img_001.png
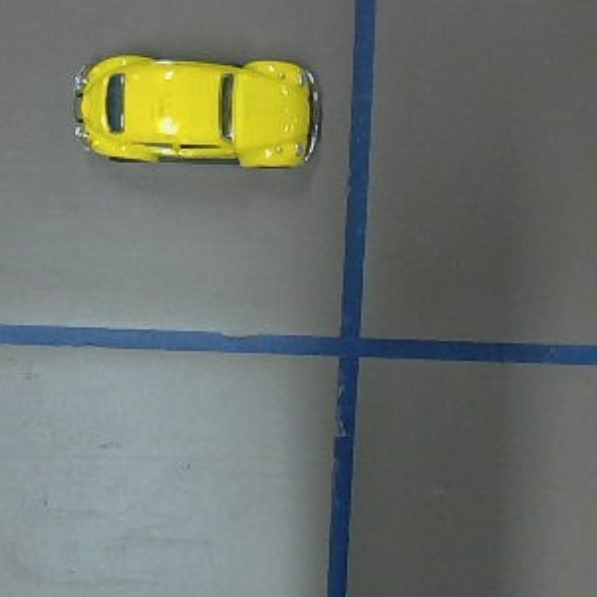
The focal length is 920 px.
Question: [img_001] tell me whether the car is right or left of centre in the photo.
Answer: left

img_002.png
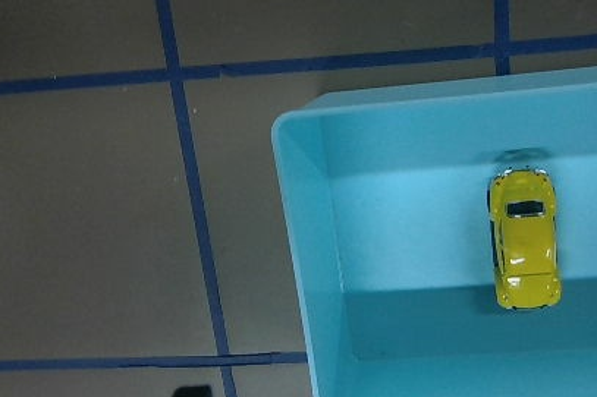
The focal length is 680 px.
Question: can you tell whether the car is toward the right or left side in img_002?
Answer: right

